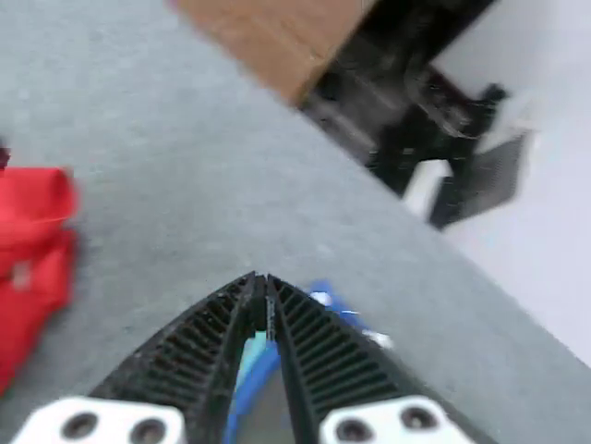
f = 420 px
the red shirt at pixel <32, 241> distance from lens: 11.3 inches
which nearer pixel <325, 242> or pixel <149, 243>: pixel <149, 243>
proximity winner pixel <578, 405> vs pixel <500, 65>: pixel <578, 405>
viewer distance to pixel <106, 99>: 14.1 inches
pixel <501, 25> depth from viewpoint: 46.2 inches
